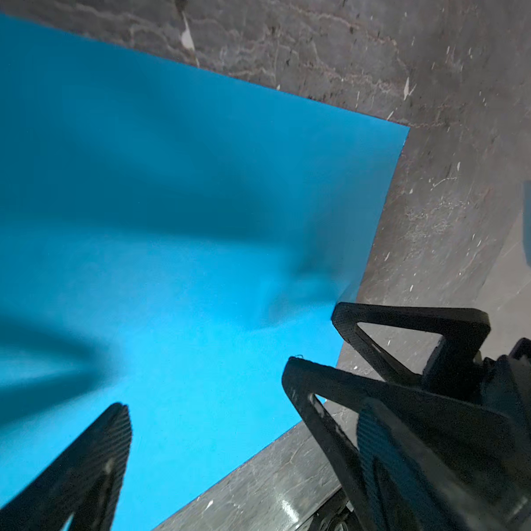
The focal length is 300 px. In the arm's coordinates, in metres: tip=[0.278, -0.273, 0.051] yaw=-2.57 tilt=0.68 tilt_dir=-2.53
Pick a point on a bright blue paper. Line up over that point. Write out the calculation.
Bright blue paper: pixel (153, 202)
Going straight down, the gripper lands at: (182, 352)
Gap right in the image: about -0.004 m
Gap up in the image: about 0.060 m
Image right, in the arm's axes = (cos(yaw), sin(yaw)) = (cos(-2.57), sin(-2.57)) = (-0.841, -0.541)
Image up, in the arm's axes = (-sin(yaw), cos(yaw)) = (0.541, -0.841)
Move = gap right * image right + gap up * image up = -0.004 * (-0.841, -0.541) + 0.060 * (0.541, -0.841) = (0.036, -0.048) m
New position = tip + move = (0.278, -0.273) + (0.036, -0.048) = (0.314, -0.321) m
Distance to move = sqrt(0.036^2 + (-0.048)^2) = 0.060 m
Already lined up (within 0.02 m)? 0.060 >= 0.02, so no
